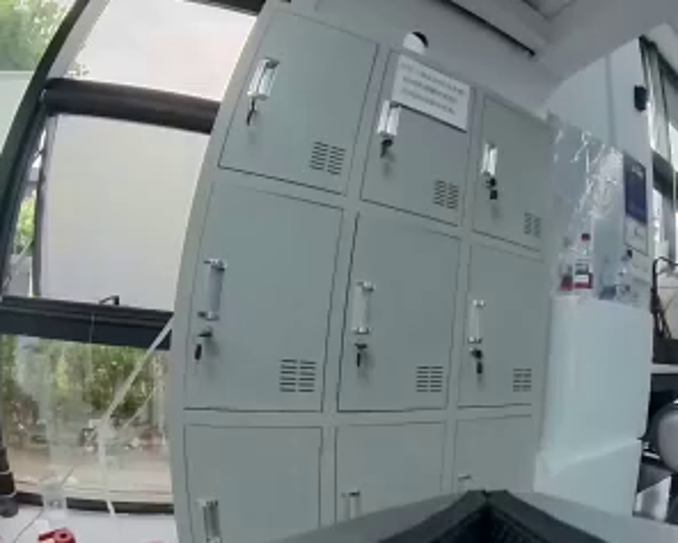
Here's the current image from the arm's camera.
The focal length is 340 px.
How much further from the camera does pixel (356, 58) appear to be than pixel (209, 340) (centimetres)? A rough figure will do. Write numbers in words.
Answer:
Fifteen centimetres.
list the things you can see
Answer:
Locker doors with handles and keys, a paper notice, windows, plants outside, bottles and a white stand.
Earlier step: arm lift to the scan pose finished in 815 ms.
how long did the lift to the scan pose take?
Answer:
815 ms
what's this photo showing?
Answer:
A tilted indoor view of a grey metal locker cabinet beside a window, with bottles on a white stand to the right.
